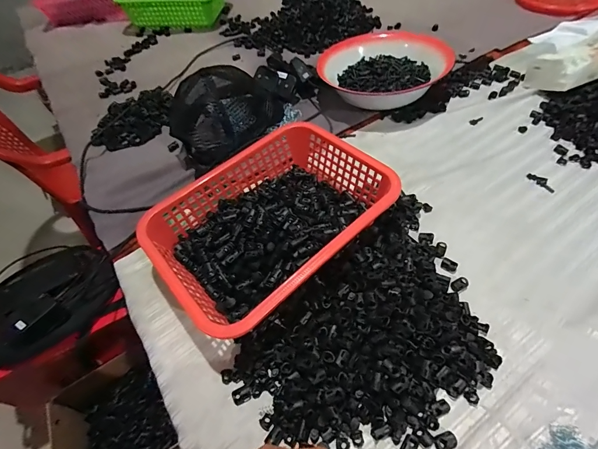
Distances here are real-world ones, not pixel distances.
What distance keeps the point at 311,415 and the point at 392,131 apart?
0.485 meters

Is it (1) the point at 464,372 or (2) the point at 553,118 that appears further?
(2) the point at 553,118

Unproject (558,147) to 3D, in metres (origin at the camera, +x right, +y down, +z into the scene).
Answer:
(0.433, -0.128, 0.554)

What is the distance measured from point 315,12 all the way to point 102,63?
57.6 cm

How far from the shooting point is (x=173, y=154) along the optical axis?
60.7 cm

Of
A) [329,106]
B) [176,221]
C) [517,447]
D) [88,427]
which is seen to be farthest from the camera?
[88,427]

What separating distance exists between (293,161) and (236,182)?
0.108 metres

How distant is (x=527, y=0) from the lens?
2.975 feet

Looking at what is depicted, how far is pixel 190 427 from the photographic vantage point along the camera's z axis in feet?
1.150

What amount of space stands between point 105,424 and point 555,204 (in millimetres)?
947

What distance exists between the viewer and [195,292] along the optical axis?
0.391 m

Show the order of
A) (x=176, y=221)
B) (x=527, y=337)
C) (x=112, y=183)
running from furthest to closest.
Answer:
(x=112, y=183) → (x=176, y=221) → (x=527, y=337)

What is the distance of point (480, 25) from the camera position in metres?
0.857

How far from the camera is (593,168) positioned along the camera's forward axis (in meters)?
0.528

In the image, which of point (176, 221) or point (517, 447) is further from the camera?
point (176, 221)

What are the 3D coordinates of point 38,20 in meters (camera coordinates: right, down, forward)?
(-0.816, -0.638, 1.040)

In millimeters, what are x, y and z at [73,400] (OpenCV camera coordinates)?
(-491, 382, 722)

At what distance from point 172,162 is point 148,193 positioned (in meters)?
0.071

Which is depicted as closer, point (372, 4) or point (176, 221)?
point (176, 221)

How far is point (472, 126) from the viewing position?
0.608 metres

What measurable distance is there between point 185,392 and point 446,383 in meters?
0.285

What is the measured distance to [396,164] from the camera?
21.58 inches

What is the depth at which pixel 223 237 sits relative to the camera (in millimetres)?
456
